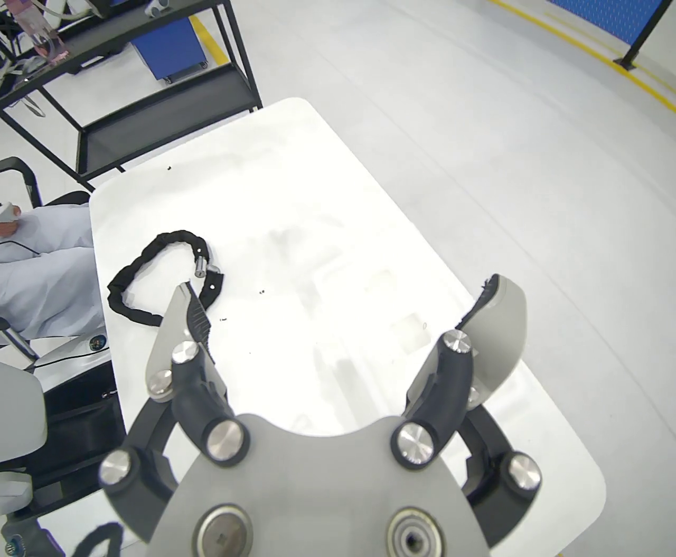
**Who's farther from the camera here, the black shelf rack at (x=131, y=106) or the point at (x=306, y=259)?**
The black shelf rack at (x=131, y=106).

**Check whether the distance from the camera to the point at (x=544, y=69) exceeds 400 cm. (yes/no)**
No.

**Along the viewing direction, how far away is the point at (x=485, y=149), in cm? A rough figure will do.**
133 cm.

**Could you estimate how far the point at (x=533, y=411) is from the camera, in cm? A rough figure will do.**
35 cm.

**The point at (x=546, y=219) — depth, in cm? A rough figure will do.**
114 cm.

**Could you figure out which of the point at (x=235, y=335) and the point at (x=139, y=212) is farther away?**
The point at (x=139, y=212).

